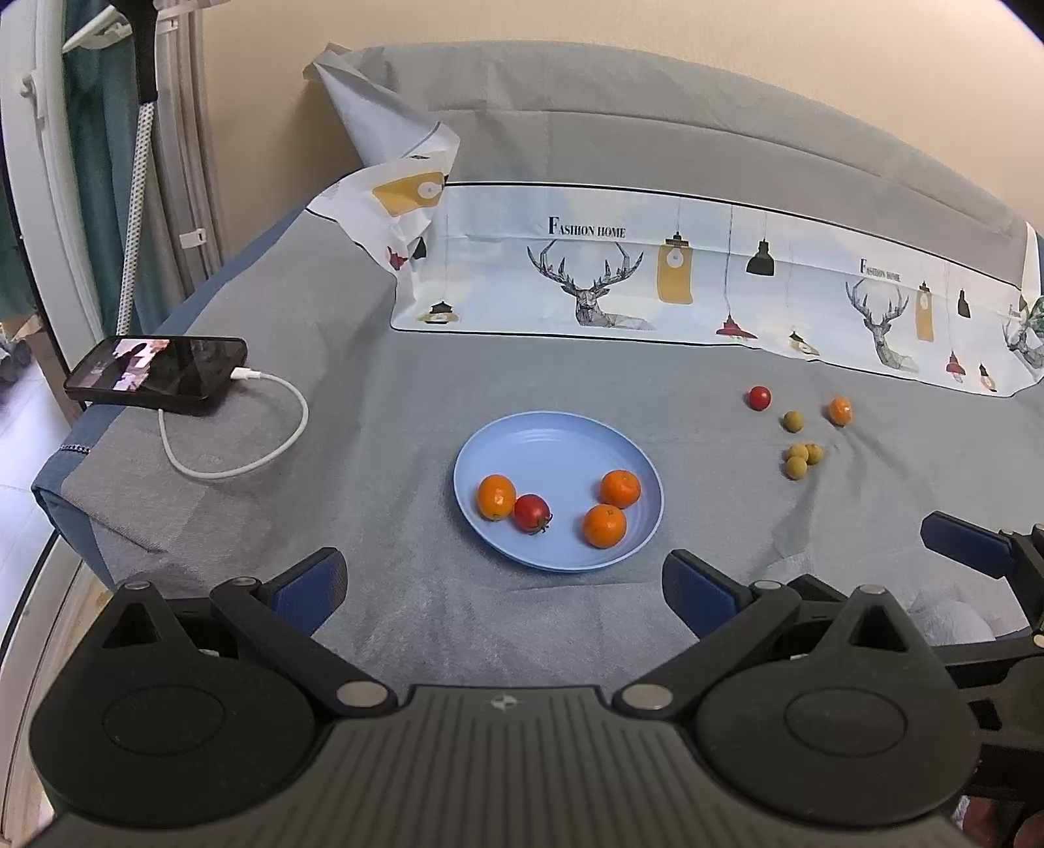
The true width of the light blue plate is 194 mm.
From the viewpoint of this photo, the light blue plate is 487 mm away.
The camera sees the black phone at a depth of 284 mm.
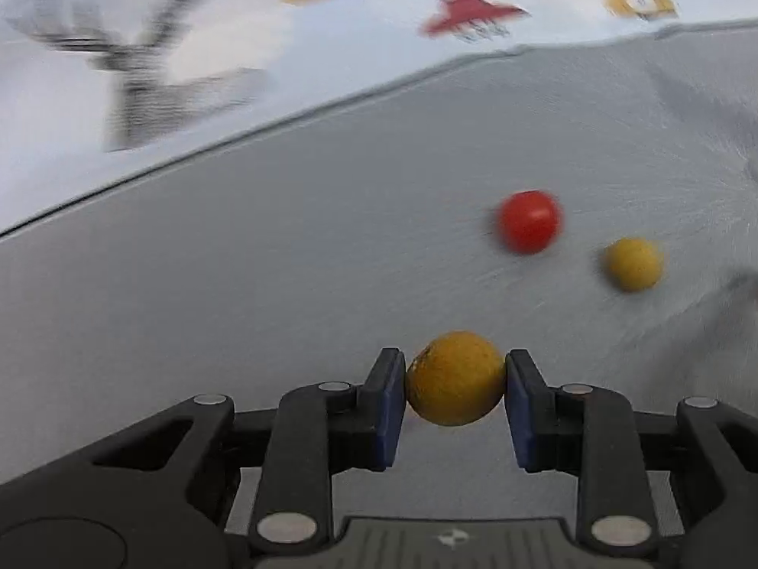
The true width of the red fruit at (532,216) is 32 mm.
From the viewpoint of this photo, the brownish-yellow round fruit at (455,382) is 130 mm away.
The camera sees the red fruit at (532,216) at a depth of 277 mm.
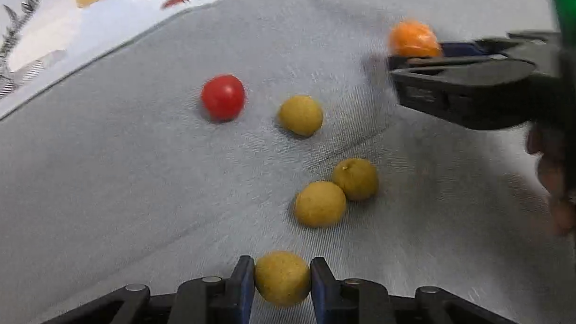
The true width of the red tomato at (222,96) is 29 mm.
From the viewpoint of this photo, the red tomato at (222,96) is 222 mm away.
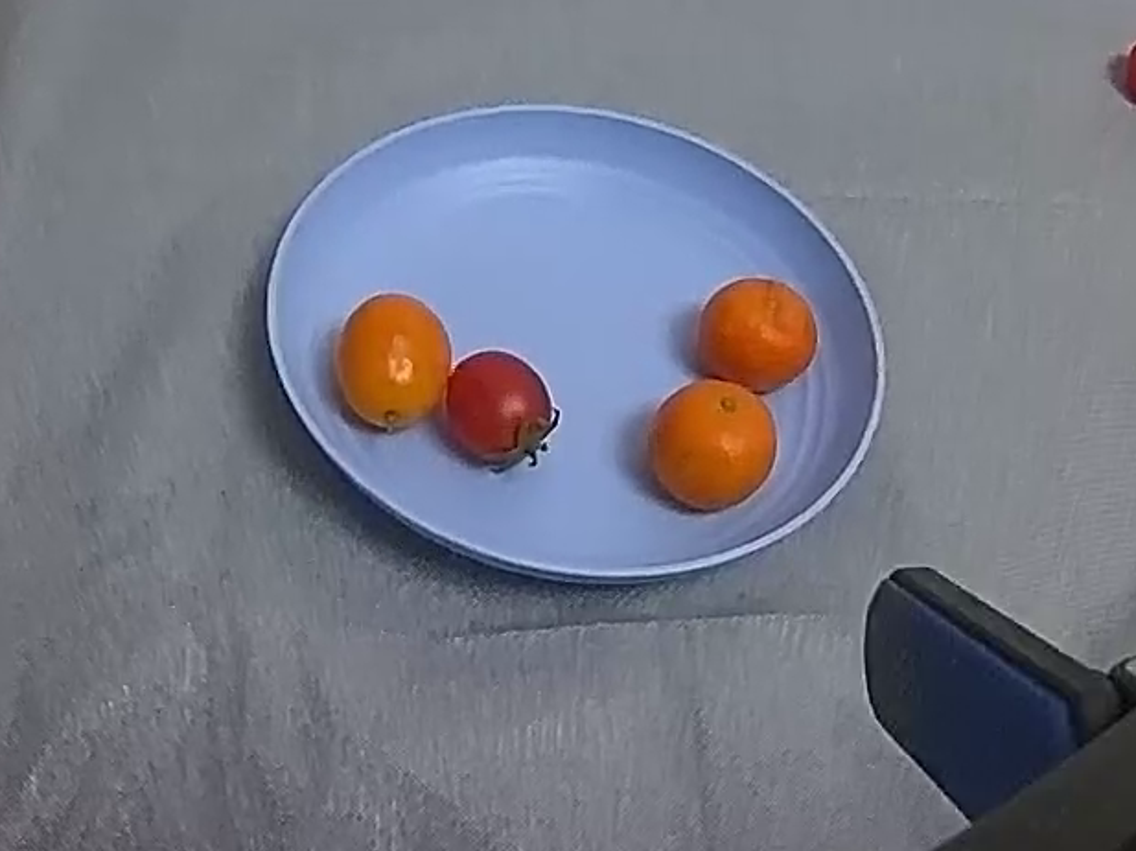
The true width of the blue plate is 194 mm.
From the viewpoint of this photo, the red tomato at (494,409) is 394 mm away.
